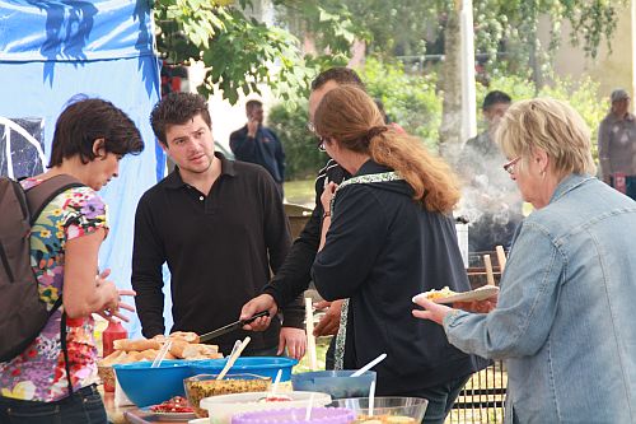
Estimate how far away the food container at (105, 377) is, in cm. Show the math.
Edges: (104, 365), (109, 392)
Actual size: about 9.5 cm
Size in pixels = sqrt((109 - 104)^2 + (392 - 365)^2) = 27 px
Focal length: about 1710 px
Depth = focal length * actual size / size in pixels = 1710 * 9.5 / 27 = 601.7 cm
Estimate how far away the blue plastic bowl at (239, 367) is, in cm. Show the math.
Edges: (191, 362), (293, 369)
Actual size: about 31.7 cm
Size in pixels = sqrt((293 - 191)^2 + (369 - 362)^2) = 102 px
Depth = focal length * actual size / size in pixels = 1710 * 31.7 / 102 = 531.4 cm
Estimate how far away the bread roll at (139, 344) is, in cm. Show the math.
Edges: (114, 345), (163, 343)
Actual size: about 17.1 cm
Size in pixels = sqrt((163 - 114)^2 + (345 - 343)^2) = 49 px
Depth = focal length * actual size / size in pixels = 1710 * 17.1 / 49 = 596.8 cm
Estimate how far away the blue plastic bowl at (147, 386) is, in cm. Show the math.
Edges: (116, 383), (191, 373)
Actual size: about 23.8 cm
Size in pixels = sqrt((191 - 116)^2 + (383 - 373)^2) = 76 px
Depth = focal length * actual size / size in pixels = 1710 * 23.8 / 76 = 535.5 cm
